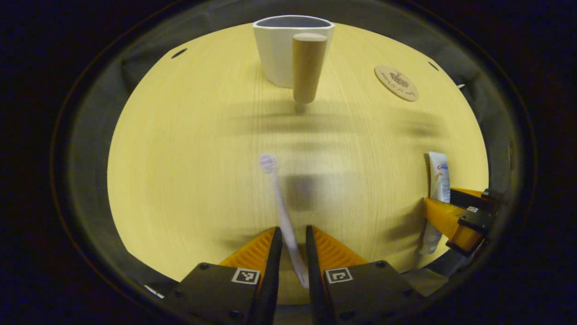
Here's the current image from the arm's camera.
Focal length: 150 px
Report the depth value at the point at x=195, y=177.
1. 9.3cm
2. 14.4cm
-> 2
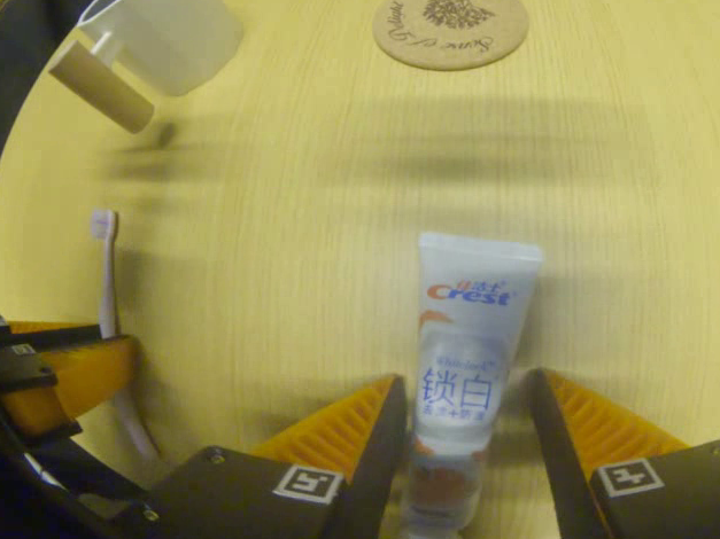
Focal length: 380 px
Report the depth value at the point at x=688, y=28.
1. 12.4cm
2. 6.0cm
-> 1
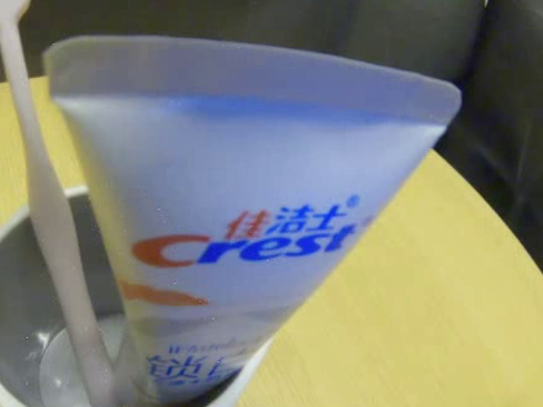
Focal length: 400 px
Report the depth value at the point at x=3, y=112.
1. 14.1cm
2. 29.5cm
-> 2
